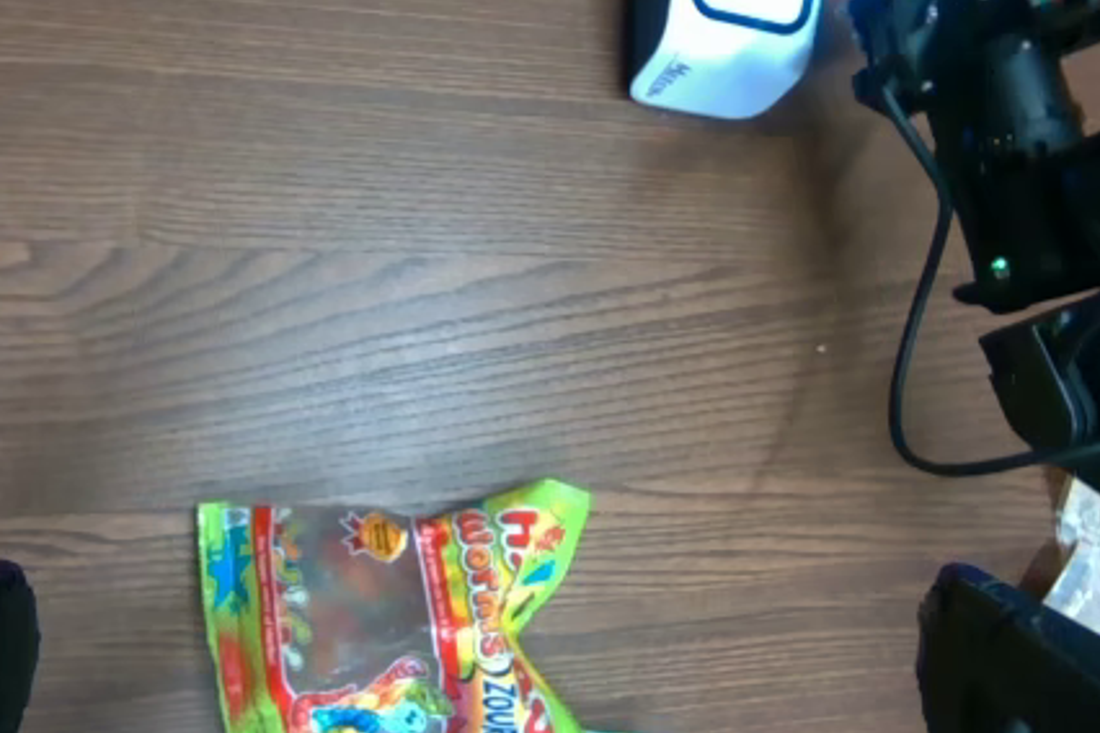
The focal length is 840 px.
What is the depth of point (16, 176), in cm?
38.7
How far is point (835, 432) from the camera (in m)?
0.49
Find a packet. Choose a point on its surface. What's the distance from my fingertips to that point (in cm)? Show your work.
Where the fingertips would meet: pixel (459, 611), depth ≈ 9.5 cm
Packet: pixel (373, 605), depth ≈ 35.8 cm
Ahead = object depth - fingertip depth = 35.8 - 9.5 = 26.3 cm
Right of the fingertips ≈ -4.0 cm
Down from the fingertips ≈ 9.0 cm
Straight-line distance = √(ahead² + right² + down²) = √(26.3² + (-4.0)² + 9.0²) = 28.1 cm
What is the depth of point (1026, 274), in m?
0.36
